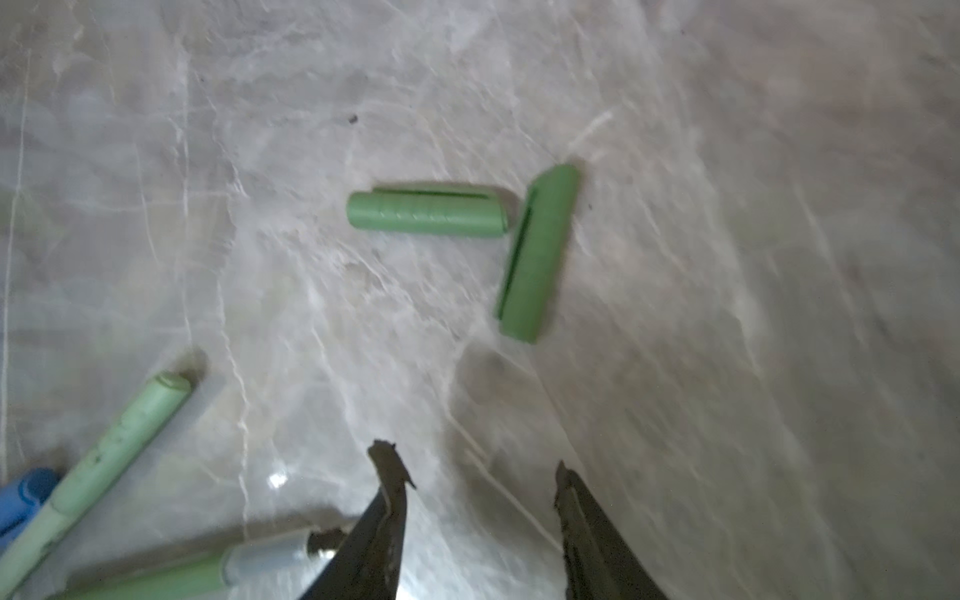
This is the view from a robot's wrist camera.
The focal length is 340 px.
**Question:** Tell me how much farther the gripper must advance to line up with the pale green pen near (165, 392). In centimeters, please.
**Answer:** 3.5 cm.

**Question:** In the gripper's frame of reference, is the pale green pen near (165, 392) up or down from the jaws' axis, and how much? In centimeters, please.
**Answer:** 0.3 cm up.

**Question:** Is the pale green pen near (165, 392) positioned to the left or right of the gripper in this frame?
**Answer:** Left.

